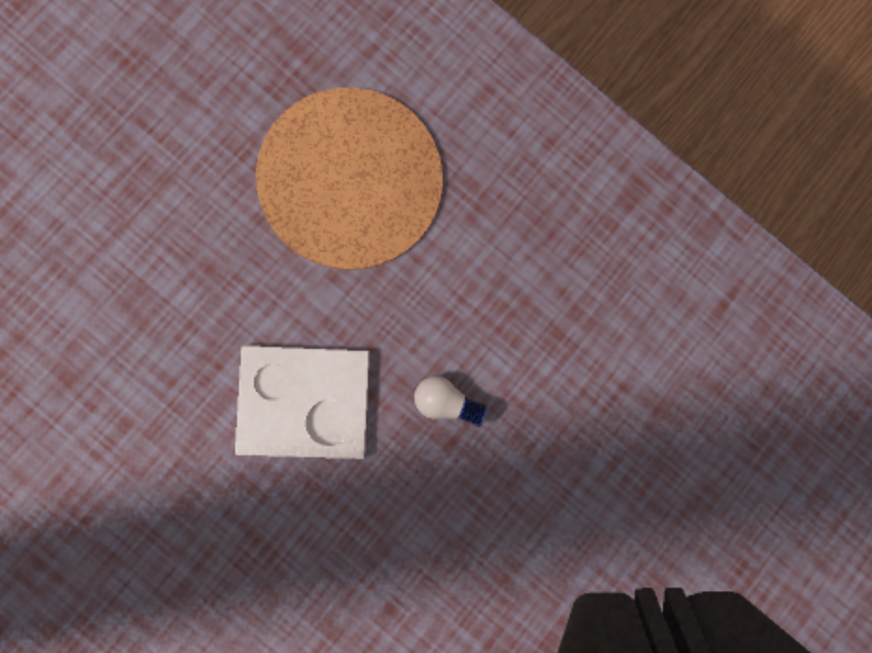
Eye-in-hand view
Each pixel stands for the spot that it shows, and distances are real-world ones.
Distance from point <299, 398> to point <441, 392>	6.8 centimetres
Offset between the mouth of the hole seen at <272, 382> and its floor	0.3 centimetres
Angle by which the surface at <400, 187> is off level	0 deg
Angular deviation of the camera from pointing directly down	8 deg
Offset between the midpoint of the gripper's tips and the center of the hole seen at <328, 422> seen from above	4.9 centimetres
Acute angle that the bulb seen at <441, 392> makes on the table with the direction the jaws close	22 deg
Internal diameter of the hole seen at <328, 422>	2.2 centimetres
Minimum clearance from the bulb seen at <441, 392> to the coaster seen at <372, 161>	6.2 centimetres
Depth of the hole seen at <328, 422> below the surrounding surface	0.5 centimetres
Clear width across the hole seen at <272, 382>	1.8 centimetres
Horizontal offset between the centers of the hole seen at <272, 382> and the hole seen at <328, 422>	3.3 centimetres
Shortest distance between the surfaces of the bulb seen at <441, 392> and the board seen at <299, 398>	2.3 centimetres
